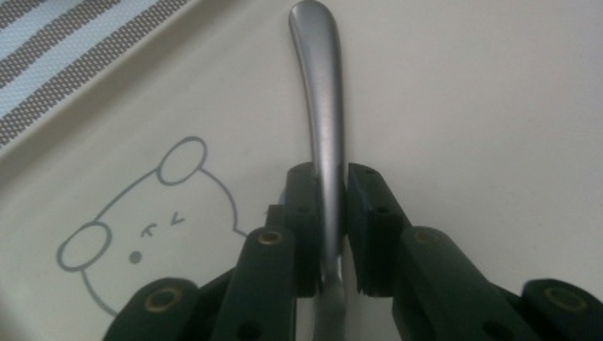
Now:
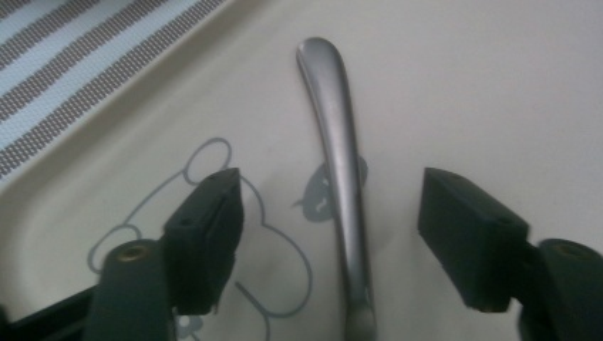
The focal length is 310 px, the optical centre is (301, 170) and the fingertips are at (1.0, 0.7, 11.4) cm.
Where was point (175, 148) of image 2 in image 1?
[149, 145]
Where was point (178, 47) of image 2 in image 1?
[165, 29]
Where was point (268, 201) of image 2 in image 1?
[241, 206]
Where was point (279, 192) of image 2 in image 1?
[253, 198]
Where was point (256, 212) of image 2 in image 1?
[229, 217]
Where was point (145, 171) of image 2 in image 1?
[118, 168]
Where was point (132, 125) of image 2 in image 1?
[107, 118]
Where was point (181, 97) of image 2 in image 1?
[159, 90]
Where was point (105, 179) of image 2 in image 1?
[77, 174]
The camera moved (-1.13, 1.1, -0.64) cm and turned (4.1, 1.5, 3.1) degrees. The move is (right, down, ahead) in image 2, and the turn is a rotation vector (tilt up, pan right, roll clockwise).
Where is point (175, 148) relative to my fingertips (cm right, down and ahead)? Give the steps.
Match in image 1: (149, 145)
Lens distortion: small
With the camera's turn undone = (149, 145) rotated by (-4.1, -1.5, -3.1) degrees = (139, 176)
Parallax in x = 139 - 175 = -36 px
Pixels from centre = 139 - 301 = -162 px
Depth = (focal length × move right - pixels from centre × move ahead) / parallax = (310 × (-1.13) - (-162) × (-0.64)) / (-36) = (-350.3 - 103.68) / (-36) = -453.98 / (-36) = 12.6 cm
Right of the camera = (x - centre x) × depth / focal length = (175 - 301) × 12.6 / 310 = -5.1 cm
Down from the camera = (y - centre y) × depth / focal length = (148 - 170) × 12.6 / 310 = -0.9 cm
From the fingertips = (right, down, depth) - fingertips = (-5.1, -0.9, 12.6) - (1.0, 0.7, 11.4) = (-6.1, -1.6, 1.2) cm
Between the fingers? no
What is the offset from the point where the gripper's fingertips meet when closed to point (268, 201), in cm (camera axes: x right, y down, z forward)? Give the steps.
Match in image 1: (241, 206)
Lens distortion: small
With the camera's turn undone = (241, 206) rotated by (-4.1, -1.5, -3.1) degrees = (234, 232)
Parallax in x = 234 - 268 = -34 px
Pixels from centre = 234 - 301 = -67 px
Depth = (focal length × move right - pixels from centre × move ahead) / parallax = (310 × (-1.13) - (-67) × (-0.64)) / (-34) = (-350.3 - 42.88) / (-34) = -393.18 / (-34) = 11.6 cm
Right of the camera = (x - centre x) × depth / focal length = (268 - 301) × 11.6 / 310 = -1.2 cm
Down from the camera = (y - centre y) × depth / focal length = (201 - 170) × 11.6 / 310 = 1.2 cm
From the fingertips = (right, down, depth) - fingertips = (-1.2, 1.2, 11.6) - (1.0, 0.7, 11.4) = (-2.2, 0.5, 0.2) cm
Between the fingers? maybe
